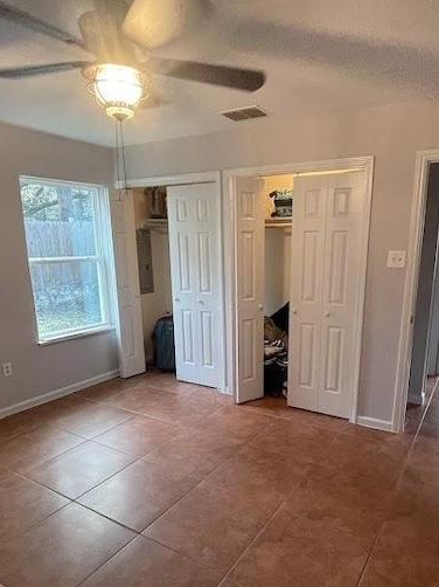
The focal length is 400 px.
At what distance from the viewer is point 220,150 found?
3718 millimetres

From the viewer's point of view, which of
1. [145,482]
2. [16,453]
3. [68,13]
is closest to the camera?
[68,13]

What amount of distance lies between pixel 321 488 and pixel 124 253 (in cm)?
319

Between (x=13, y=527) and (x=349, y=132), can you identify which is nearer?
(x=13, y=527)

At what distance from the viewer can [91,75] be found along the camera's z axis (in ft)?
6.07

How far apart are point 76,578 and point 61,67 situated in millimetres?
2225

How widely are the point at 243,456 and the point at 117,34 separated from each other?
96.7 inches

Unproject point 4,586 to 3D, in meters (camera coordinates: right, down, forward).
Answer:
(-0.97, 1.34, 1.75)

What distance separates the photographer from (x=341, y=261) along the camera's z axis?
3224 mm

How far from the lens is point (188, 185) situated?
4.04 metres

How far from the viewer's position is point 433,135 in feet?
8.99

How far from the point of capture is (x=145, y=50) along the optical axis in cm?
170

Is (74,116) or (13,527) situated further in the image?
(74,116)

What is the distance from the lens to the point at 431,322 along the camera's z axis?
3.96 meters

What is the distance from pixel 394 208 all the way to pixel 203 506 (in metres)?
2.43

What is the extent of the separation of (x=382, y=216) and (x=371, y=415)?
1.60 meters

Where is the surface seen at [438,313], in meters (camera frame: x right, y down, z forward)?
(2.41, 0.24, 4.15)

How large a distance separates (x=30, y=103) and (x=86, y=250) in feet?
5.15

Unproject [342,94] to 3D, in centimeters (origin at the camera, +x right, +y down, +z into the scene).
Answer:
(82, -127, 271)

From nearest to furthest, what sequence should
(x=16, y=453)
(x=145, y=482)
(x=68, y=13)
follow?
1. (x=68, y=13)
2. (x=145, y=482)
3. (x=16, y=453)

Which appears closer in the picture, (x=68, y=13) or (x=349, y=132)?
(x=68, y=13)

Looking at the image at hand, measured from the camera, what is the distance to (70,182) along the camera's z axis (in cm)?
413

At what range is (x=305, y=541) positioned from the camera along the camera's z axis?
189cm
